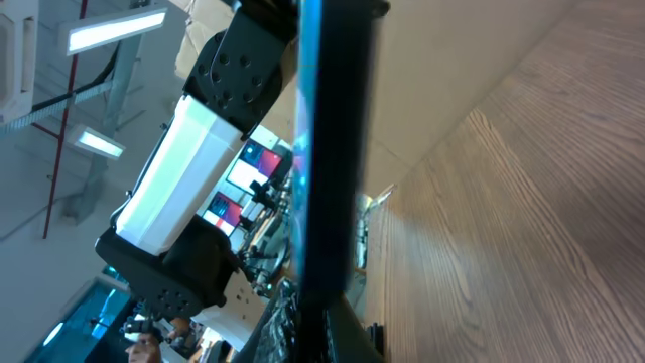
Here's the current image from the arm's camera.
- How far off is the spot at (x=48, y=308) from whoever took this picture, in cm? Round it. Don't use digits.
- four hundred twenty-eight centimetres
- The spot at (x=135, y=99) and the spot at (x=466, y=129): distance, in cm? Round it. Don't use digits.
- four hundred sixty-seven centimetres
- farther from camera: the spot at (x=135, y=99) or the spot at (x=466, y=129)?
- the spot at (x=135, y=99)
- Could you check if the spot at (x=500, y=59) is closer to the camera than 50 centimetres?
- no
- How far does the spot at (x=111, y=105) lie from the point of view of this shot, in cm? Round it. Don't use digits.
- four hundred eighteen centimetres
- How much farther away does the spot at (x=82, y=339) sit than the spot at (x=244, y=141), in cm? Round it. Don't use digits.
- four hundred seven centimetres
